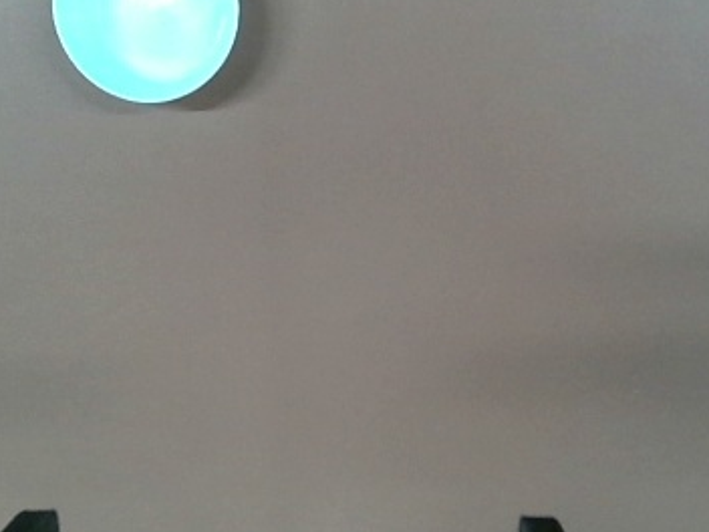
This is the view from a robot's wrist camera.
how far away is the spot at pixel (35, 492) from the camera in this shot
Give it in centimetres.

62.1

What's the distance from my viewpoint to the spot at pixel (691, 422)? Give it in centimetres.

59.5

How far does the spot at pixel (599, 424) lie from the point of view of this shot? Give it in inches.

23.5

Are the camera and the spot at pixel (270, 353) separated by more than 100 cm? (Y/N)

N

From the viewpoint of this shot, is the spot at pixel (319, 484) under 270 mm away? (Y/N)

N

